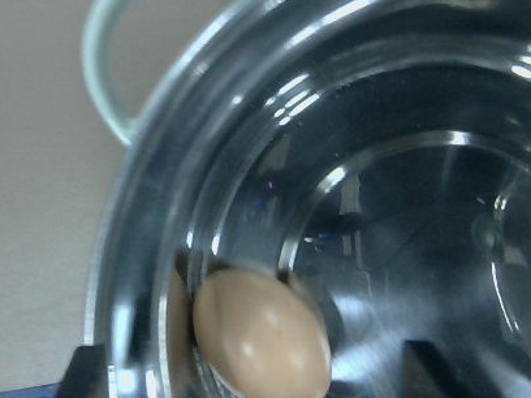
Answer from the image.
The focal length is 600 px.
Advance the TCP 0.1 m along its approach direction: would it remain short of the egg?

No.

How far sideways must you move the gripper to be aligned with the egg? [m] Tell me briefly.

About 0.008 m right.

